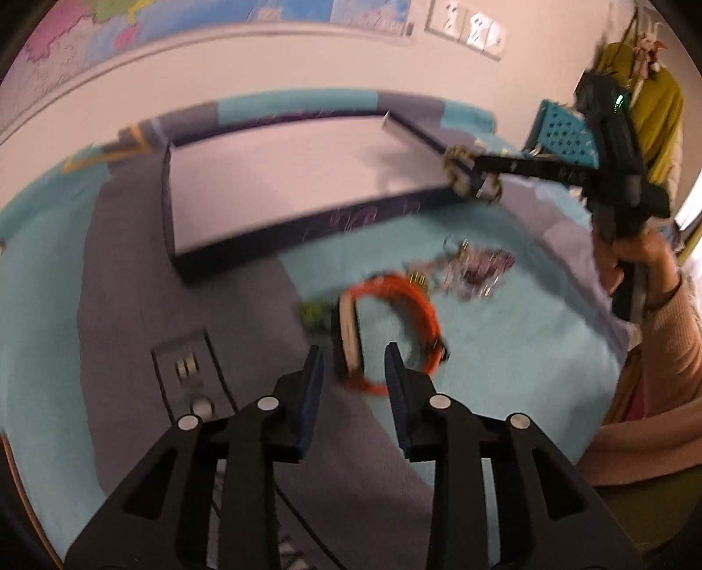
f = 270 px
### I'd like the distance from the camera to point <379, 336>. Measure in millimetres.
It's roughly 162 millimetres from the lens.

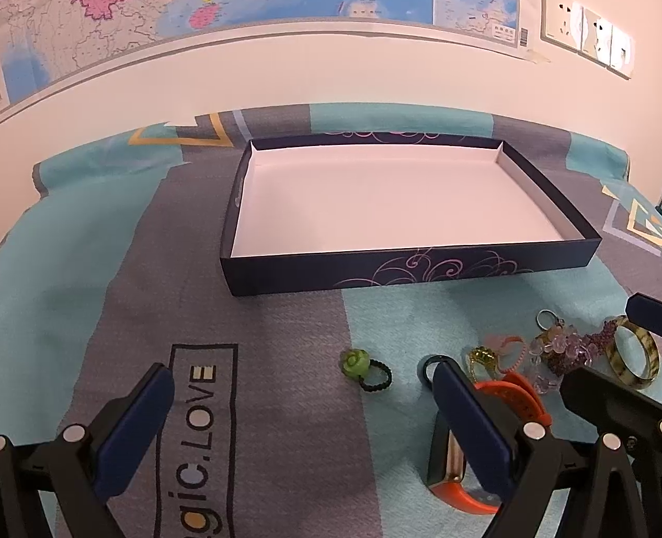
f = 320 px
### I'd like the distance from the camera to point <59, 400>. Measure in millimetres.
It's roughly 129 millimetres from the lens.

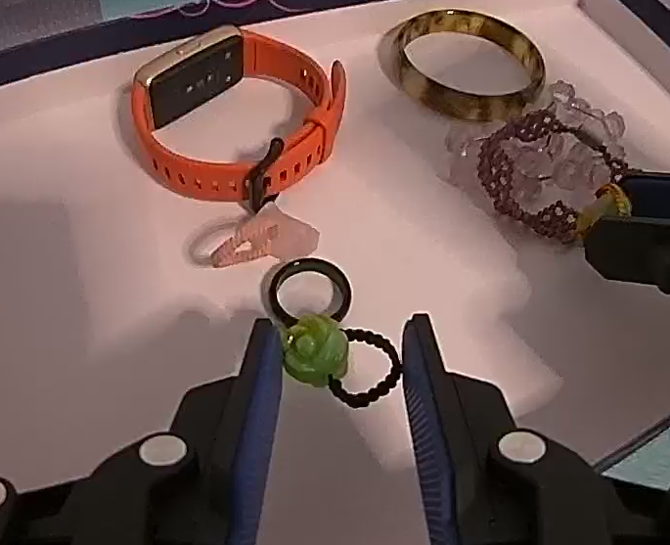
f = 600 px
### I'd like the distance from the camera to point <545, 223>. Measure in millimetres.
It's roughly 181 millimetres from the lens.

